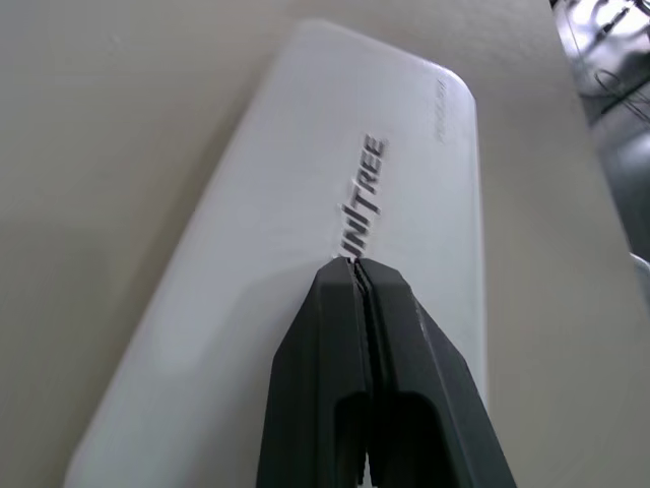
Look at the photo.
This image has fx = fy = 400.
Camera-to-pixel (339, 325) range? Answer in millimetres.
66
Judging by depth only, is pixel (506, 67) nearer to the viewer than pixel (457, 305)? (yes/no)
No.
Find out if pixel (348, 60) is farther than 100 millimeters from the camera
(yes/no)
Yes.
